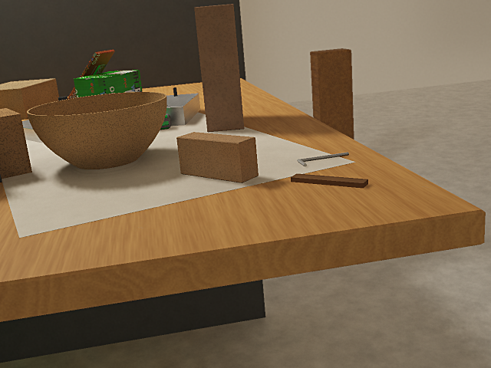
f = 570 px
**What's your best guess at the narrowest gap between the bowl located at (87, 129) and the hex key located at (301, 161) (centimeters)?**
17.0

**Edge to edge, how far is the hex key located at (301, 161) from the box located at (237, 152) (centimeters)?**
5.3

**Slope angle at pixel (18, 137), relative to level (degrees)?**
90

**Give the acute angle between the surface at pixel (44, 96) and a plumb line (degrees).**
0

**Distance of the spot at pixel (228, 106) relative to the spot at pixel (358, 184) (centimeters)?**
33.9

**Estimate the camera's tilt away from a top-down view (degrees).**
73

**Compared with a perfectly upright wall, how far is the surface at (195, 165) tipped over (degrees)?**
0

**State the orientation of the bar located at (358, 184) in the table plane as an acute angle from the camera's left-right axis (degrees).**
31

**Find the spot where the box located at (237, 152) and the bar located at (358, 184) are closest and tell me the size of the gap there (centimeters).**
4.1

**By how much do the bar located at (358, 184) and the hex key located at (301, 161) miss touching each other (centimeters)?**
4.0

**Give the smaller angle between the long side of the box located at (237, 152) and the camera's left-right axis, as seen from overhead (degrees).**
38

